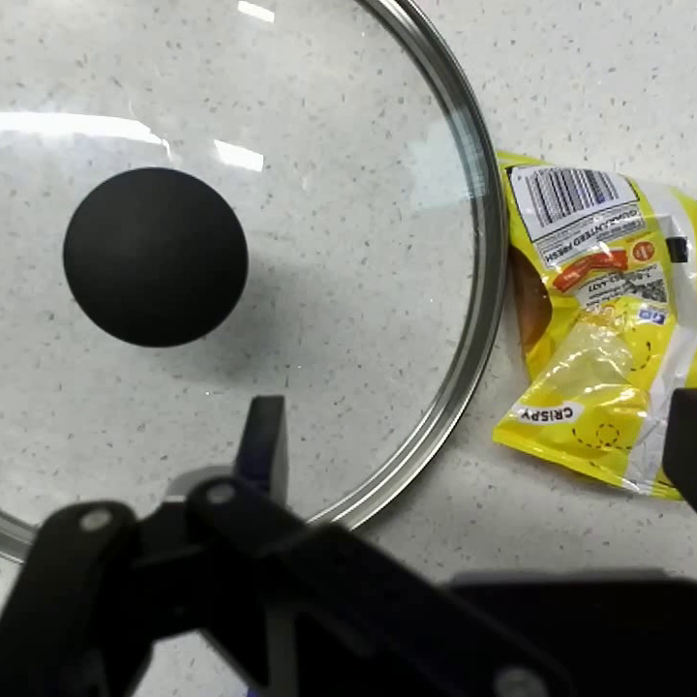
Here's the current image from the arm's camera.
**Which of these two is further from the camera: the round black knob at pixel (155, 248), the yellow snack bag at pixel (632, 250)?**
the yellow snack bag

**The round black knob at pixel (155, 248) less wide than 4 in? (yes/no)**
yes

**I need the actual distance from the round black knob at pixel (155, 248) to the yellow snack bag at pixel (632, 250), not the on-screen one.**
180 mm

